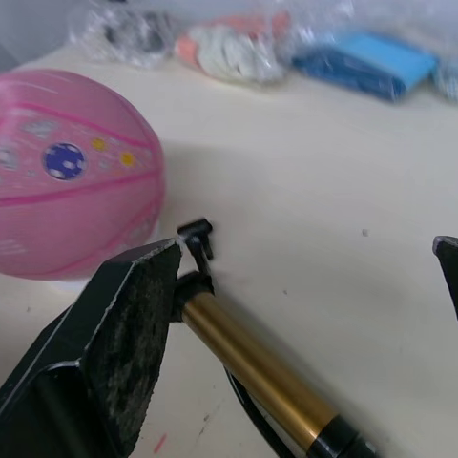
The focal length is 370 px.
Work out how far the gold barrel @ (301,410) is from the camera's viewpoint. Answer in cm. Just the number.
22.0

What's the real length of the gold barrel @ (301,410), longest dimension, in cm? Just the number.
13.0

What gripper opening do I need for the gold barrel @ (301,410), in cm? Just the number.
2.8

